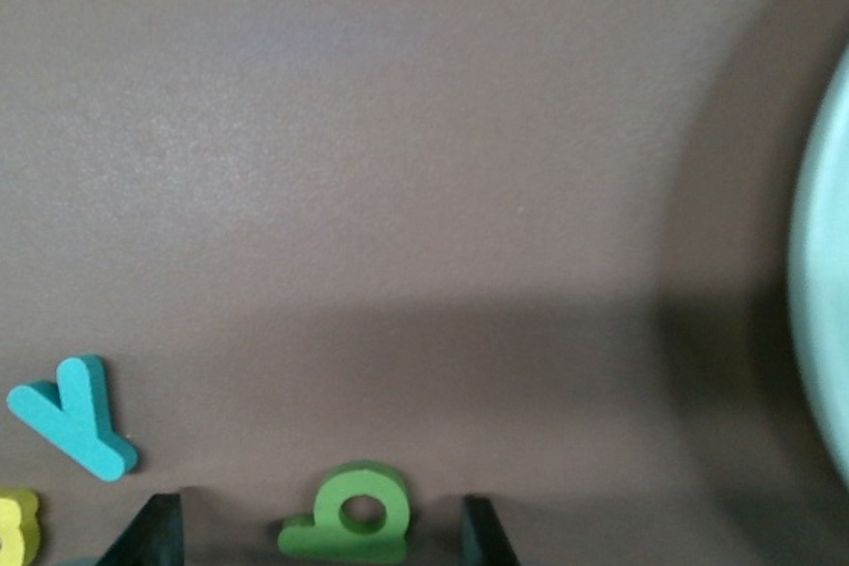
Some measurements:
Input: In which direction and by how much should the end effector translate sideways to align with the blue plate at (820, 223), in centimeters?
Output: right 9.9 cm
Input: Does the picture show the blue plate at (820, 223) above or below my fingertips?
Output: above
